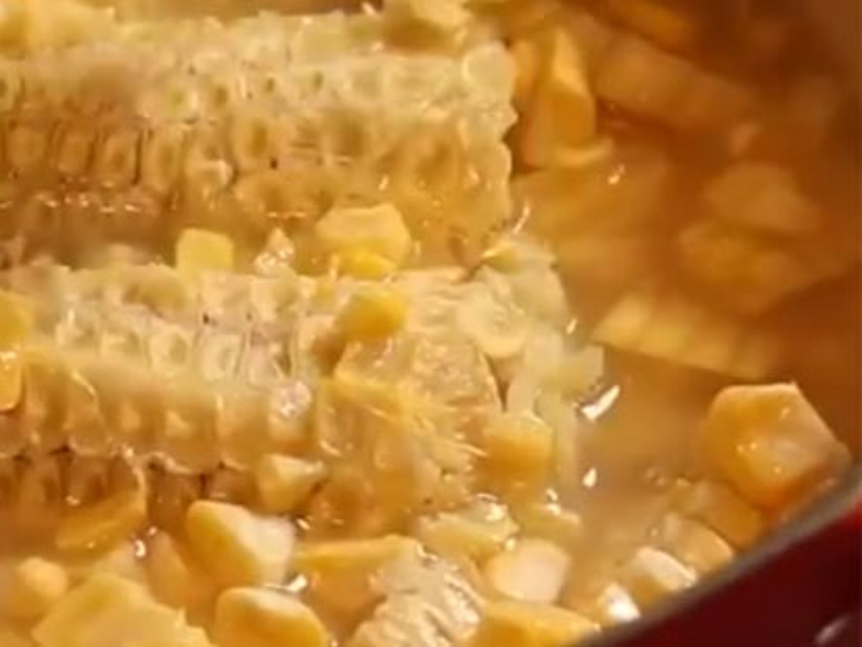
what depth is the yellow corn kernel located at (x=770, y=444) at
50.8 centimeters, roughly.
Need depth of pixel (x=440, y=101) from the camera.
It's roughly 53.4 centimeters from the lens.
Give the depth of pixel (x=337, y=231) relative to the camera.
Looks like 53.1 centimeters.
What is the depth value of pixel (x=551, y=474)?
That's 51.2 centimeters.
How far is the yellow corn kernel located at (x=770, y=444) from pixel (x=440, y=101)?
About 6.4 centimeters, straight-line.
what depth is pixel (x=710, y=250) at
Its depth is about 54.6 centimeters.
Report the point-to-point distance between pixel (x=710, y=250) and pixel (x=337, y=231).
Estimated: 5.4 centimeters.
